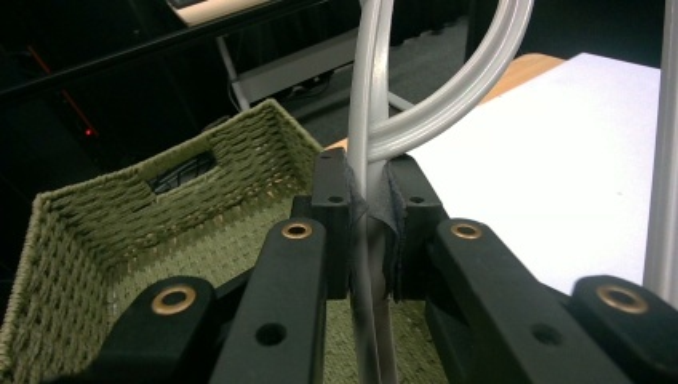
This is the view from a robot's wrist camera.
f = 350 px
Q1. Along the viewing direction, how far away is the basket seen at [120, 232]? A rough figure will do.
A1. 387 mm

Q2. What's the z-distance of pixel [223, 183] from the camera? A rough figure will do.
A2. 417 mm

Q3. Does pixel [558, 63] appear deeper in the image than pixel [34, 114]?
A3. no

